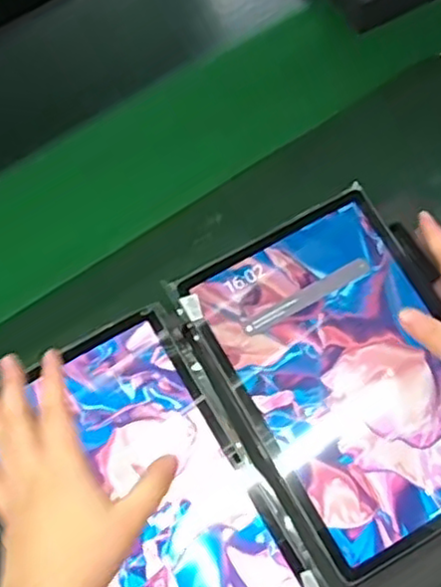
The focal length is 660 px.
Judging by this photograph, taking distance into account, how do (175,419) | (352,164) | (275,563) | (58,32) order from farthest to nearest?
(58,32) → (352,164) → (175,419) → (275,563)

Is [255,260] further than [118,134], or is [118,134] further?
[118,134]

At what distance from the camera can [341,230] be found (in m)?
0.521

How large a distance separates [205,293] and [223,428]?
0.105 m

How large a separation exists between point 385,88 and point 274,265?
25.4 centimetres

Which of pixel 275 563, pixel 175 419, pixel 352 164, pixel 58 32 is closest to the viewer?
pixel 275 563

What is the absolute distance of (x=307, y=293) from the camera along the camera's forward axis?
0.506 meters

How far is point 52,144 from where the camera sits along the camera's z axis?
0.797 metres

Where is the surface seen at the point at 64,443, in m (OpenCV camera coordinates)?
(-0.092, 0.090, 0.402)

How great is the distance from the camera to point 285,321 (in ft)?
1.643

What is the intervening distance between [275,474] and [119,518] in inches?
4.77

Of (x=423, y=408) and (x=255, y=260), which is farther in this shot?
(x=255, y=260)

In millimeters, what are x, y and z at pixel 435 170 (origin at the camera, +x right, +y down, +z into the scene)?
(220, -125, 675)

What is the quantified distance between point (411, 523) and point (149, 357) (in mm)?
222

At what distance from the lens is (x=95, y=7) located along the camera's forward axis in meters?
0.773

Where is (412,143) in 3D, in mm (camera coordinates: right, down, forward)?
(194, -150, 671)

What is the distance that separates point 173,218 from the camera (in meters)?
0.699

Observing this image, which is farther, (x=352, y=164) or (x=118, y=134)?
(x=118, y=134)

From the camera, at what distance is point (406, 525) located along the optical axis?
434mm

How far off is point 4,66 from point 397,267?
1.668 feet

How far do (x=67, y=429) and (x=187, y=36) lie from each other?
1.708ft

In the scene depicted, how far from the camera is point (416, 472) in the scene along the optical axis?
447 millimetres

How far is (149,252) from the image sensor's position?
690mm
